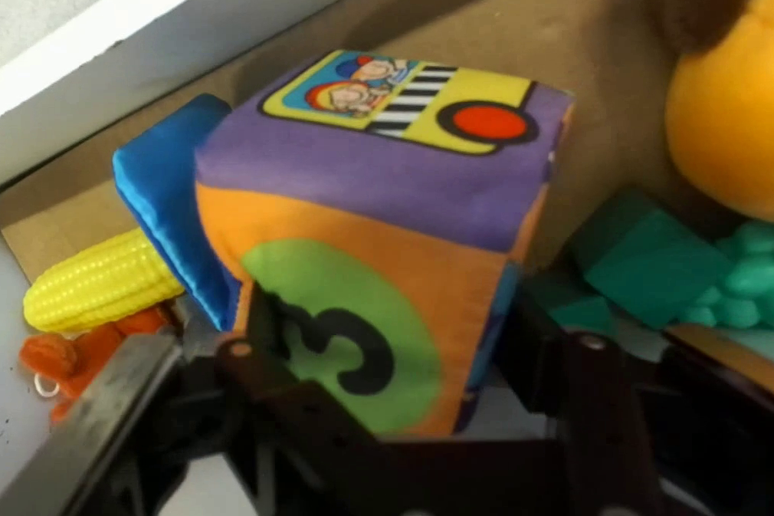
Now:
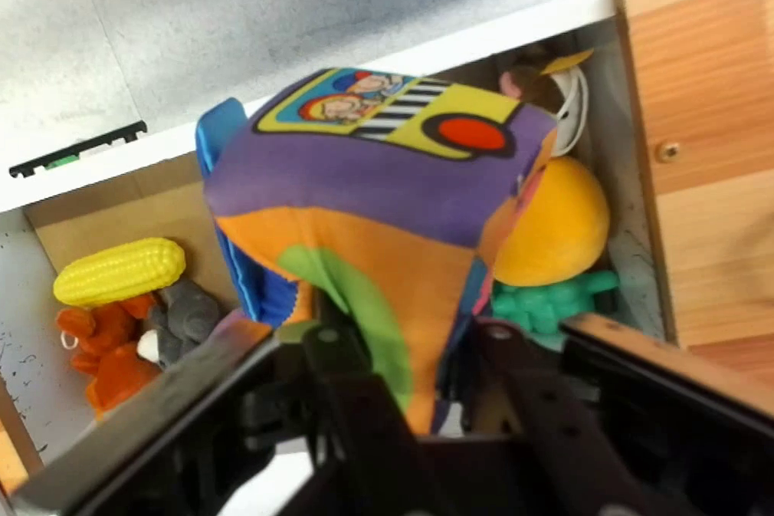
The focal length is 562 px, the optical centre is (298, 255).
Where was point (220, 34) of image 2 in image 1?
hidden
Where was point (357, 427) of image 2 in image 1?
on the gripper
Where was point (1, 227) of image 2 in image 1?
out of view
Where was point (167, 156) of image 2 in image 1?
[127, 40]
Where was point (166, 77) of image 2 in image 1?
hidden
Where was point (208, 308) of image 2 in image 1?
hidden
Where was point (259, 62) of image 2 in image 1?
hidden
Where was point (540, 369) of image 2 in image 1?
on the gripper
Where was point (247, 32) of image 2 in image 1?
hidden
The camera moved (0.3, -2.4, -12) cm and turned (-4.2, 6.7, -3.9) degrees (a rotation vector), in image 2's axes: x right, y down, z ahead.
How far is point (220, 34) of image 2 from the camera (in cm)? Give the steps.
Same point in image 1: hidden, so can't triangulate
Depth by eye ≈ 77.9 cm
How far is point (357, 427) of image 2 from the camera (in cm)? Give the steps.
Same point in image 1: it moves with the camera, so can't triangulate
Depth by eye ≈ 8.8 cm
